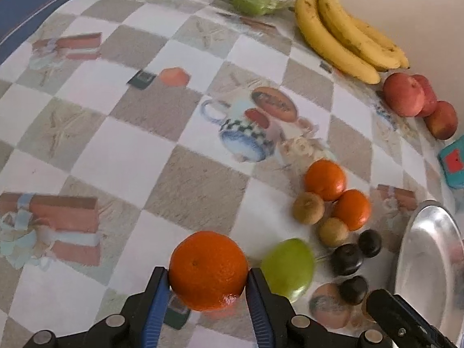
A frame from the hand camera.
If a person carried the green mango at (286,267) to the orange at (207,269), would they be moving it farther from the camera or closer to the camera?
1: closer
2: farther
1
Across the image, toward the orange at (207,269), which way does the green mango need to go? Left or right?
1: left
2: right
1
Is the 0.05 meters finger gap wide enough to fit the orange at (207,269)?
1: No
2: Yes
2
